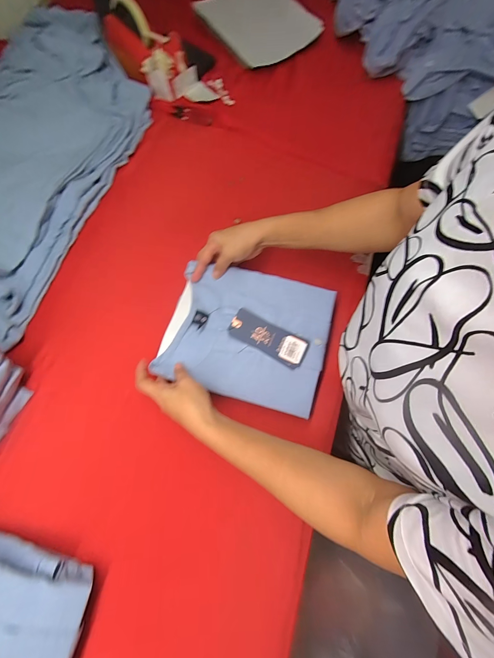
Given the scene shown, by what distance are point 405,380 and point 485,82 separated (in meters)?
0.747

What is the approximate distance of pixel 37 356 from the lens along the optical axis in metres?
0.459

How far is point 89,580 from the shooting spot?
34.7cm

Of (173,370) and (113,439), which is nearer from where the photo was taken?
(173,370)

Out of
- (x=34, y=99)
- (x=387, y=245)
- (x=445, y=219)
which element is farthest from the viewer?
(x=34, y=99)

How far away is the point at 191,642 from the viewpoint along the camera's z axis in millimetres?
426

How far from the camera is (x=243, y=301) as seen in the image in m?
0.443

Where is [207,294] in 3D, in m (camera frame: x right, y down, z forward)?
(-0.067, -0.058, 0.457)

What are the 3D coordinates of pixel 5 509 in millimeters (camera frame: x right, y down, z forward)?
(-355, 266, 384)

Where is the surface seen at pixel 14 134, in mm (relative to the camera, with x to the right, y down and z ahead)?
(-467, -390, 531)

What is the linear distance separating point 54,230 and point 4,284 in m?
0.132

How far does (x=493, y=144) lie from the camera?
21.4cm

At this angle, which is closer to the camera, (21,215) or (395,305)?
(395,305)

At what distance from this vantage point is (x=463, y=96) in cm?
60.0

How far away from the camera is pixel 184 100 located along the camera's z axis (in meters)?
0.602

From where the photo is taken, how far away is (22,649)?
311 mm

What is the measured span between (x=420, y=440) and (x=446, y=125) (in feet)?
2.525

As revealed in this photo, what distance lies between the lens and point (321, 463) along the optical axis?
0.312 m

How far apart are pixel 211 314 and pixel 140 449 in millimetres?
303

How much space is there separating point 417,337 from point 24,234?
63.5cm

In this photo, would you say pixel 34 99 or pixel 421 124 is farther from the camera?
pixel 421 124

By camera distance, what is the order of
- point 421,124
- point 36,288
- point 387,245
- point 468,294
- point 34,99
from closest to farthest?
point 468,294 → point 387,245 → point 36,288 → point 34,99 → point 421,124

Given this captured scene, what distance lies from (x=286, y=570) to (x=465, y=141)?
69.9 centimetres
